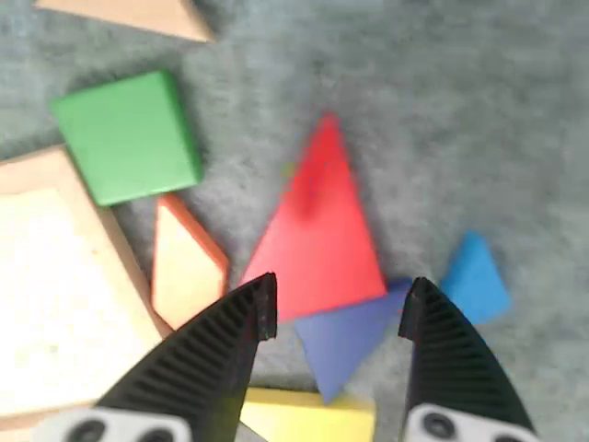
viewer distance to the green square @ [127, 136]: 5.1in.
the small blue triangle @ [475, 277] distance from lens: 5.8in.
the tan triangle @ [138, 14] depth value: 4.5in.
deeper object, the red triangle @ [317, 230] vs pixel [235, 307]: The red triangle @ [317, 230].
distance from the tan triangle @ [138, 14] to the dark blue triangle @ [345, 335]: 5.2in.
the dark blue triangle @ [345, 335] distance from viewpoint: 6.6in.
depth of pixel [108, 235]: 5.7in.
